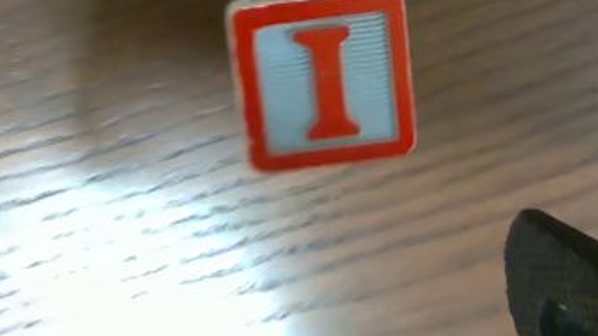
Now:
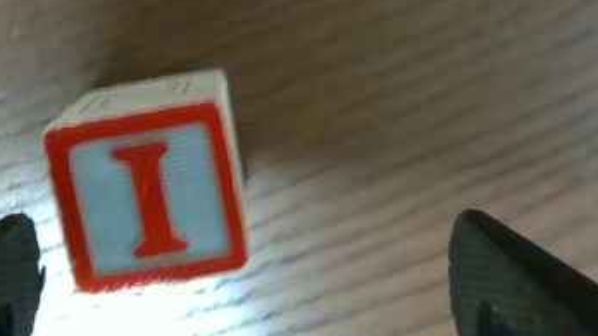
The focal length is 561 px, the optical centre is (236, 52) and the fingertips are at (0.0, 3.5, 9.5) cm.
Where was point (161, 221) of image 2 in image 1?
[336, 104]
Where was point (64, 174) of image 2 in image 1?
[247, 55]
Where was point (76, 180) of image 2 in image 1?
[259, 61]
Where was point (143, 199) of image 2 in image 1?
[321, 81]
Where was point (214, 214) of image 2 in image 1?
[386, 100]
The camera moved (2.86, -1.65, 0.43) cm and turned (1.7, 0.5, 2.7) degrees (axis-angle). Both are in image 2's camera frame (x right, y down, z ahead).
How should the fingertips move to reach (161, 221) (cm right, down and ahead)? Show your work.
In image 1: (336, 104)
Lens distortion: small
Corrected for the turn = (336, 104) rotated by (-1.7, -0.5, -2.7) degrees = (334, 116)
Shift in x = 334 - 161 = 173 px
Pixels from centre = 334 - 236 = 98 px
Depth = (focal length · move right - pixels from centre · move ahead) / shift = (561 · 2.86 - 98 · 0.43) / 173 = (1604.46 - 42.14) / 173 = 1562.32 / 173 = 9.0 cm
Right of the camera = (x - centre x) · depth / focal length = (161 - 236) · 9.0 / 561 = -1.2 cm
Down from the camera = (y - centre y) · depth / focal length = (221 - 52) · 9.0 / 561 = 2.7 cm
From the fingertips = (right, down, depth) - fingertips = (-1.2, 2.7, 9.0) - (0.0, 3.5, 9.5) = (-1.2, -0.8, -0.5) cm
Is that point where the fingertips would close? yes
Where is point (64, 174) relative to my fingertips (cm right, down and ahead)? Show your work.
In image 1: (247, 55)
Lens distortion: small
Corrected for the turn = (247, 55) rotated by (-1.7, -0.5, -2.7) degrees = (243, 71)
Shift in x = 243 - 64 = 179 px
Pixels from centre = 243 - 236 = 7 px
Depth = (focal length · move right - pixels from centre · move ahead) / shift = (561 · 2.86 - 7 · 0.43) / 179 = (1604.46 - 3.01) / 179 = 1601.45 / 179 = 8.9 cm
Right of the camera = (x - centre x) · depth / focal length = (64 - 236) · 8.9 / 561 = -2.7 cm
Down from the camera = (y - centre y) · depth / focal length = (174 - 52) · 8.9 / 561 = 1.9 cm
From the fingertips = (right, down, depth) - fingertips = (-2.7, 1.9, 8.9) - (0.0, 3.5, 9.5) = (-2.7, -1.6, -0.6) cm
Is that point where the fingertips would close? maybe
